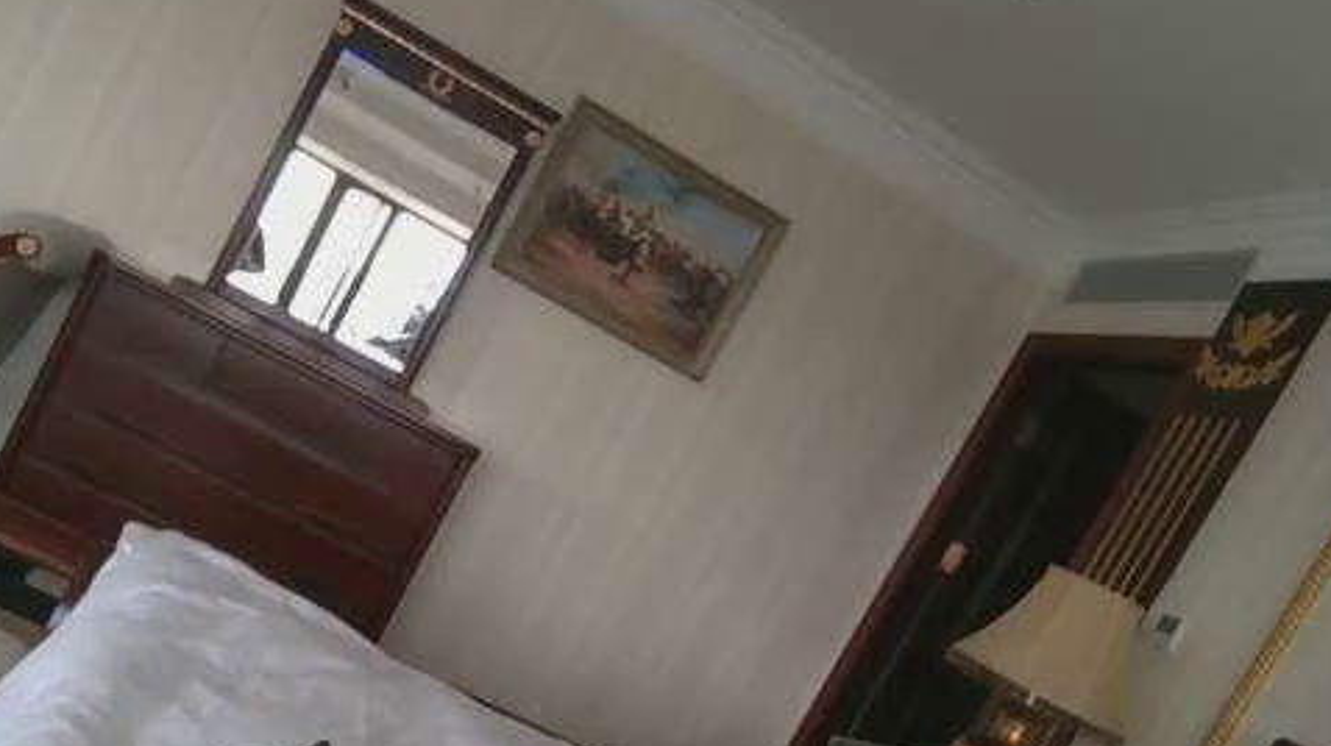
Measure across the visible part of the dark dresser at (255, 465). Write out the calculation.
Real size ≈ 111.4 cm
Edges: (48, 362), (424, 550)
Size in the image = √((424 − 48)² + (550 − 362)²) = 420 px
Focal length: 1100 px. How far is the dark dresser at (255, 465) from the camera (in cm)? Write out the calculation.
Distance from the camera = focal length × real size / size in the image = 1100 × 111.4 / 420 = 291.8 cm
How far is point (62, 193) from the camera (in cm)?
323.2
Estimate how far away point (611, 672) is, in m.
3.759
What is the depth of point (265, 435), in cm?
299.1
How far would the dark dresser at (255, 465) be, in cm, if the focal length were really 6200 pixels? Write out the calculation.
Distance from the camera = focal length × real size / size in the image = 6200 × 111.4 / 420 = 1644.5 cm
